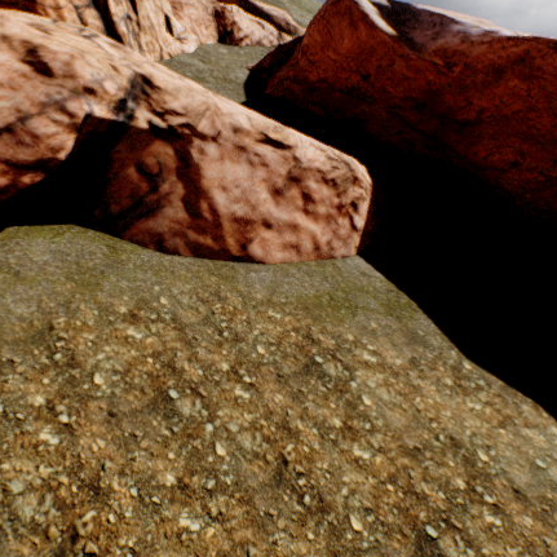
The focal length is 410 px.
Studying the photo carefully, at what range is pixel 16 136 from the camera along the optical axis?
7322 mm

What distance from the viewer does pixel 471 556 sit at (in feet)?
21.9

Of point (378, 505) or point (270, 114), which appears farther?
point (270, 114)

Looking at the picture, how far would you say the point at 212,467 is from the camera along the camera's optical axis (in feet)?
20.3

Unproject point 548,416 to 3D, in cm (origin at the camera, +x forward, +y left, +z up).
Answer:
(937, -544, -273)

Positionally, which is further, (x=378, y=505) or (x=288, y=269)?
(x=288, y=269)

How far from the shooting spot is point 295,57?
68.2 ft

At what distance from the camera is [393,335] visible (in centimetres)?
975

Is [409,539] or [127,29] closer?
[409,539]

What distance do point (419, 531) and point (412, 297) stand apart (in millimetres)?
5635

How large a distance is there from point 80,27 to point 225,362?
10537 millimetres

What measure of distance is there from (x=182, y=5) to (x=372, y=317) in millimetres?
25369

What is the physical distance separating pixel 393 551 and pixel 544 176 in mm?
15272

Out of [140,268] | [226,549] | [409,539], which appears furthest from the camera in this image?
[140,268]

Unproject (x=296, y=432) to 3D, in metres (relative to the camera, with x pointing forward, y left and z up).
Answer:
(7.13, -0.25, -2.45)

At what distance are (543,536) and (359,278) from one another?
5.81 metres

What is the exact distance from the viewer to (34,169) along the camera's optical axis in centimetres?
747

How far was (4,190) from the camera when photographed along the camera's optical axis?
7.20 m

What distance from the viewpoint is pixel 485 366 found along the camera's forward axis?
392 inches

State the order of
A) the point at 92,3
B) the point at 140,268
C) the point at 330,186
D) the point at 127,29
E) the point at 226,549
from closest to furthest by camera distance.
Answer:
the point at 226,549 < the point at 140,268 < the point at 330,186 < the point at 92,3 < the point at 127,29

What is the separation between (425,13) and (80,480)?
19279mm

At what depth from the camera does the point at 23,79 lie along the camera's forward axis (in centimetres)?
727

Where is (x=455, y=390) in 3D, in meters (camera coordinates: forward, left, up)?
(9.06, -3.52, -2.20)
